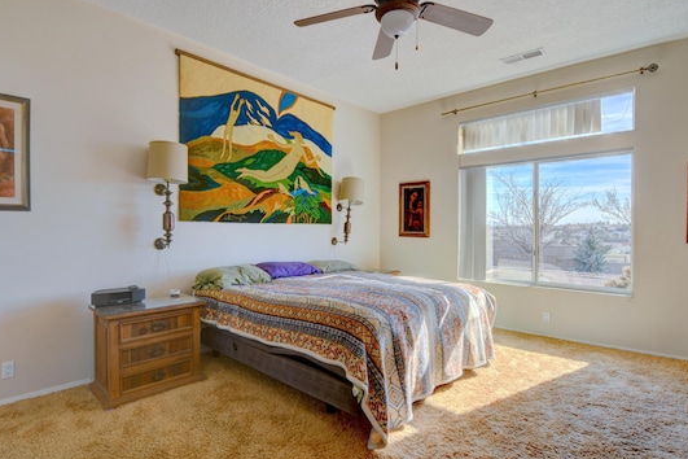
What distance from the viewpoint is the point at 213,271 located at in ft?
10.4

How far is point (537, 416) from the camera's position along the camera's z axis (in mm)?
2378

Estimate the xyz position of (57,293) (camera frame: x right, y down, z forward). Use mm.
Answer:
(-2157, 484, 2508)

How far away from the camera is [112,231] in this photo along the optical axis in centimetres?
279

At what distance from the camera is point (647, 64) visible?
3716 mm

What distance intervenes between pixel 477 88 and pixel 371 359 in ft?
13.2

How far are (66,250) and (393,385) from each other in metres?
2.55

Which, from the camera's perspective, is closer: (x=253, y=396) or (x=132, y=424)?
(x=132, y=424)

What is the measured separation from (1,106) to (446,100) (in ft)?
15.5

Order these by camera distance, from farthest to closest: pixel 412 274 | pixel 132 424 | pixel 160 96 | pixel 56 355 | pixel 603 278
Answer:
pixel 412 274
pixel 603 278
pixel 160 96
pixel 56 355
pixel 132 424

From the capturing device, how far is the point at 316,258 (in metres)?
4.63

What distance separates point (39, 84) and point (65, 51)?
1.12 ft

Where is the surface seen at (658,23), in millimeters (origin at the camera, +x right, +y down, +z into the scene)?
(2724, -1786, 3283)

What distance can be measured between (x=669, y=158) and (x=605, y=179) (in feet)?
1.67

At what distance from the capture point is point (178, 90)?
3.22 m

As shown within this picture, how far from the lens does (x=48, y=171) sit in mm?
2466

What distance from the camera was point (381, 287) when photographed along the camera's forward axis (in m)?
2.90

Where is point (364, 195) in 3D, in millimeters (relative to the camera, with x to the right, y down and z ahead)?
(294, -514, 5353)

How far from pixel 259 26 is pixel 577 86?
3.42 m

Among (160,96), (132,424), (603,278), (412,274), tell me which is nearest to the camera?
(132,424)

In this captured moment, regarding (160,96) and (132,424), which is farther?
(160,96)

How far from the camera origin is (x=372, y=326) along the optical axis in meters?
2.04

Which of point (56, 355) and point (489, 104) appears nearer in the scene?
point (56, 355)
